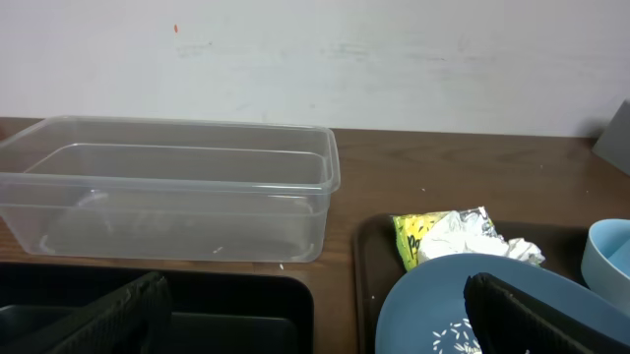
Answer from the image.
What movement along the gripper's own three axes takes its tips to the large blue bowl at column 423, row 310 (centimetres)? The move is 9 centimeters to the right, 14 centimeters down and 11 centimeters forward.
